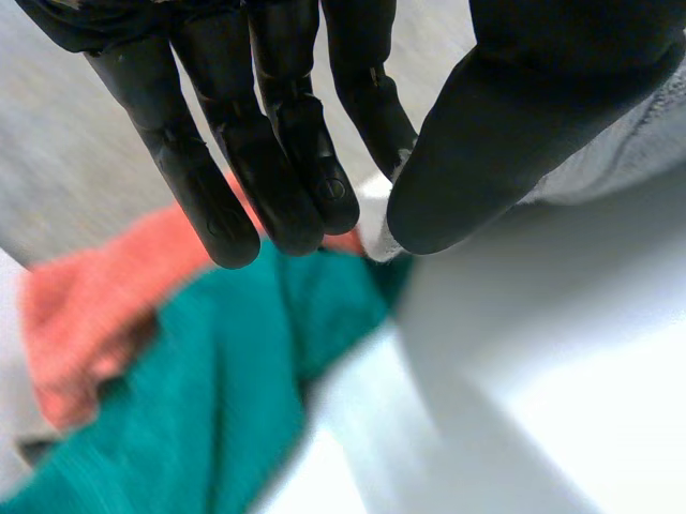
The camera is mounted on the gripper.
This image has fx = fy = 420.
The green cloth located at (x=215, y=387) sits 280 mm from the camera.
The picture puts the point at (x=597, y=317) at a depth of 238 mm.
The orange cloth located at (x=87, y=311) is at a depth of 342 mm.
The segment joining the orange cloth located at (x=87, y=311) and the green cloth located at (x=215, y=387) has a length of 146 mm.
The point at (x=611, y=273) has a depth from the camera of 255 mm.
